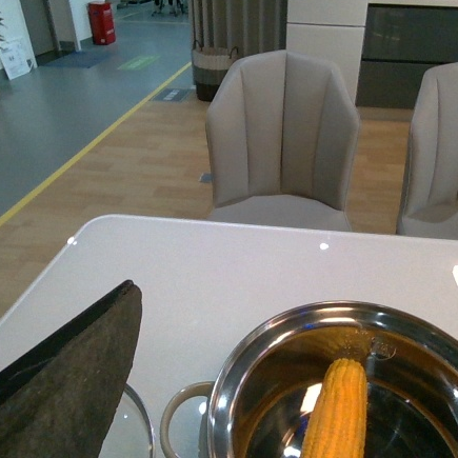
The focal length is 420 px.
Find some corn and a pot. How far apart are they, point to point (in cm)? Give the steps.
Corn: pixel (338, 421), depth ≈ 32.9 cm
Pot: pixel (436, 404), depth ≈ 38.4 cm
Difference in the image plane ≈ 10.0 cm
Depth difference = 38.4 − 32.9 = 5.5 cm
Total distance = √(difference in the image plane² + depth difference²) = √(10.0² + 5.5²) = 11.4 cm
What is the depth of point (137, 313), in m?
0.10
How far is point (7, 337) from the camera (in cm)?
54.7
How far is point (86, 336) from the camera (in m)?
0.08
